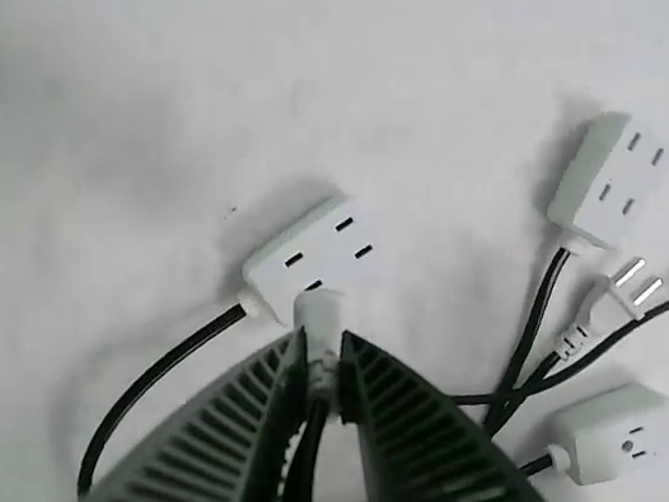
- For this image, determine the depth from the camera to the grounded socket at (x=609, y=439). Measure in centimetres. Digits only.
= 23.4
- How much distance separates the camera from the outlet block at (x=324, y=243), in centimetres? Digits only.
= 20.4
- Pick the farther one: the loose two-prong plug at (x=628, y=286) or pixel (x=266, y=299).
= loose two-prong plug at (x=628, y=286)
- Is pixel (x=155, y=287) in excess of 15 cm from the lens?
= Yes
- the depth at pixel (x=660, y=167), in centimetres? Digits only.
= 21.6
